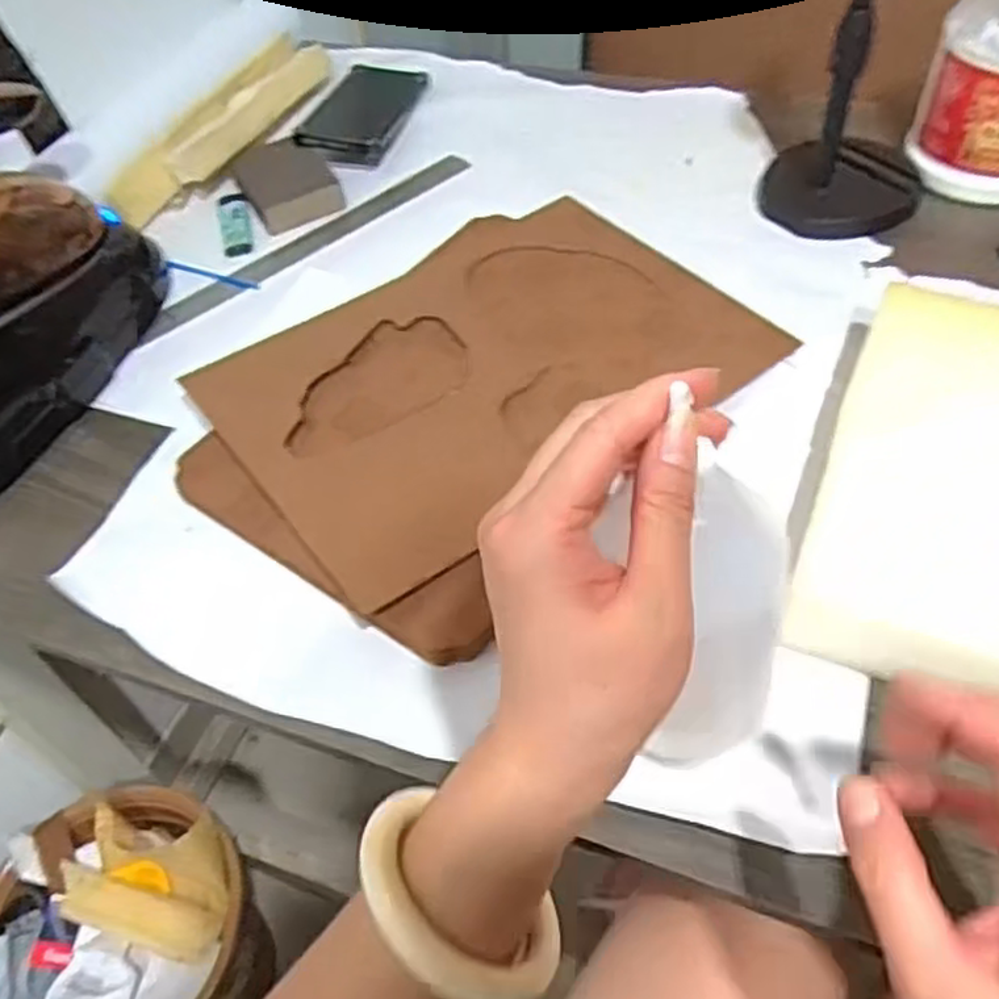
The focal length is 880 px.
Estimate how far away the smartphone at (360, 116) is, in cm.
80.6
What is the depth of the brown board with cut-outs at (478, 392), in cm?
58.4
